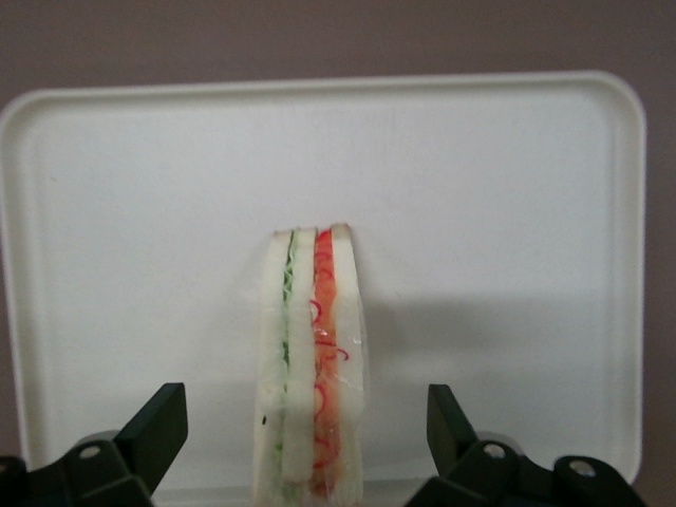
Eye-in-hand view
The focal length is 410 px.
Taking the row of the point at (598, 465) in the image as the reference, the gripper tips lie above it.
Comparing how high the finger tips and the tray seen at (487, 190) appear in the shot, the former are lower.
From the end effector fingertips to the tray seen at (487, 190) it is 161mm.
